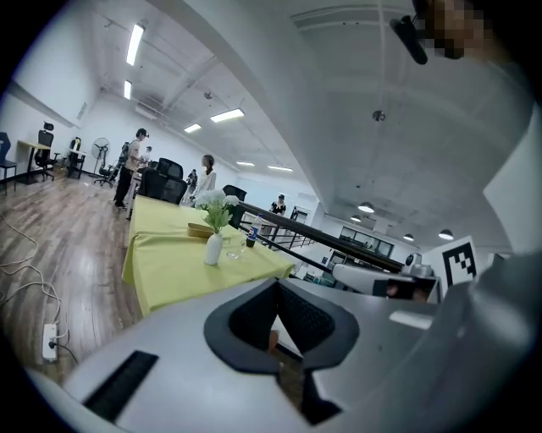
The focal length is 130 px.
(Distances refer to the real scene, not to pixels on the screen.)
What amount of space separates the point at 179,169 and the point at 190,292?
4.269 feet

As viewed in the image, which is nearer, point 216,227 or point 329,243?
point 216,227

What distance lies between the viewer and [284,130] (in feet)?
5.27

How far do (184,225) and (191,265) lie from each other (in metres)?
0.42

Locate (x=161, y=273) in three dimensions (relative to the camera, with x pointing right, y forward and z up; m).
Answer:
(-0.313, 0.274, -0.163)

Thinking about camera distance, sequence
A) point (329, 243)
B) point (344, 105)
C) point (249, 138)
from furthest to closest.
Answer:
point (249, 138), point (344, 105), point (329, 243)

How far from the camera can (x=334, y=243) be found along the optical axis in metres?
0.81

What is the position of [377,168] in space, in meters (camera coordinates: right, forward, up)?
(2.758, 2.711, 1.245)

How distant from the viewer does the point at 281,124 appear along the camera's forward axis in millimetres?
1497

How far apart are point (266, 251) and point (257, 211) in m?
0.42

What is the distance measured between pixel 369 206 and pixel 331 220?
339.5 cm

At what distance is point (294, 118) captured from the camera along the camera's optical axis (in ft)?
4.93

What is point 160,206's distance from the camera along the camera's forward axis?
828 mm

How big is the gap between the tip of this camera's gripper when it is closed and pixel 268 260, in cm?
65.3

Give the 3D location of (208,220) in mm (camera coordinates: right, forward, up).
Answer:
(-230, 431, -17)

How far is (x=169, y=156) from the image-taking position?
400.7 centimetres

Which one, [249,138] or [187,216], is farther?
[249,138]

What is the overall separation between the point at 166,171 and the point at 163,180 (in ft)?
0.32

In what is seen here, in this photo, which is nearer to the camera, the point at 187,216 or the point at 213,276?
the point at 213,276

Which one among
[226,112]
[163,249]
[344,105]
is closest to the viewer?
[163,249]

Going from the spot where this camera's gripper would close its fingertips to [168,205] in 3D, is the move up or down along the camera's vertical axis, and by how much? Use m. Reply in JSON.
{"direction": "up", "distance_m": 0.152}

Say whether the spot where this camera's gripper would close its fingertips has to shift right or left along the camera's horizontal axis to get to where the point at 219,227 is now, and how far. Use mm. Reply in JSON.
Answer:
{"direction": "left", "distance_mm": 210}

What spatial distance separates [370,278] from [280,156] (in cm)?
538.9

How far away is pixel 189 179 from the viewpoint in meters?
4.77

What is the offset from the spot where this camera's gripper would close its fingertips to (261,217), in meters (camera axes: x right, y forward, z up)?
(-0.083, 0.716, 0.040)

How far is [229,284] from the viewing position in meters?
0.38

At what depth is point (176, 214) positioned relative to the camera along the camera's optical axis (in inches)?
32.59
